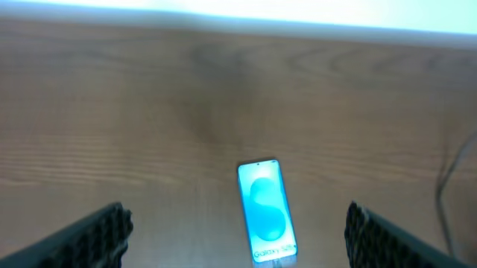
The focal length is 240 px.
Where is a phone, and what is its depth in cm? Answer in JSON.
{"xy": [272, 239], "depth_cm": 38.2}
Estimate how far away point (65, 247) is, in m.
0.066
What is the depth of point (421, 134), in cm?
48.4
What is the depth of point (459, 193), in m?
0.456
